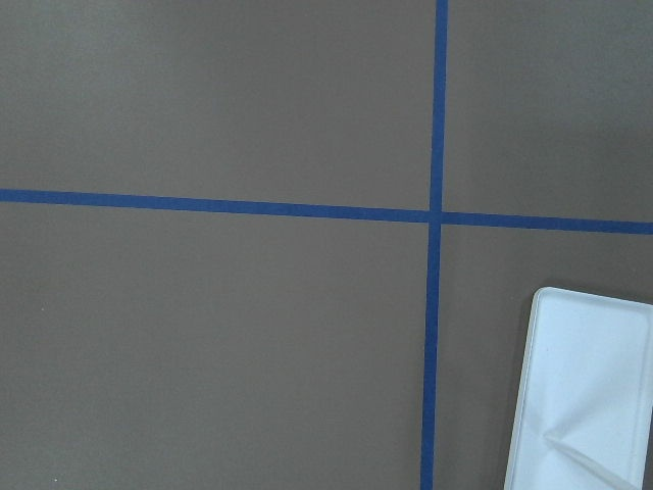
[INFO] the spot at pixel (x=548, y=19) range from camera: 40 cm.
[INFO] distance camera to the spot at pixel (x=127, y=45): 38 cm.
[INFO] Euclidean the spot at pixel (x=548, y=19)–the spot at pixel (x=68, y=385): 49 cm.
